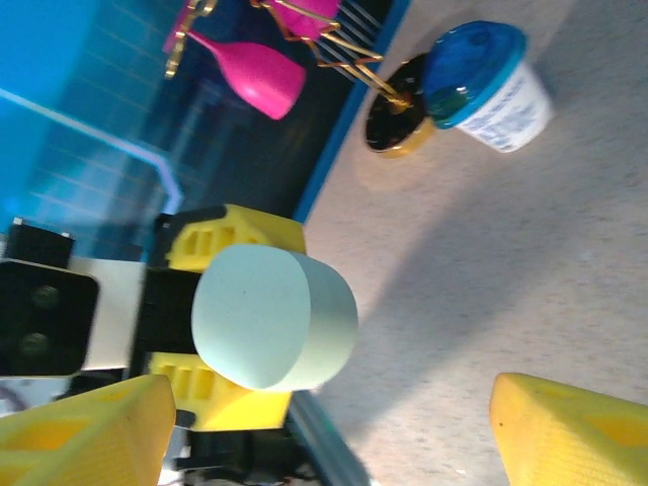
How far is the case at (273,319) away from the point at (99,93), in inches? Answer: 25 in
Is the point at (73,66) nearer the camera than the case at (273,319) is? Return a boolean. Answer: false
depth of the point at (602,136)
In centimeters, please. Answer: 33 cm
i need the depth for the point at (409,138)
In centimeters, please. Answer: 52 cm
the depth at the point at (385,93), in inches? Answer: 22 in
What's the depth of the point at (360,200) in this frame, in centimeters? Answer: 59 cm
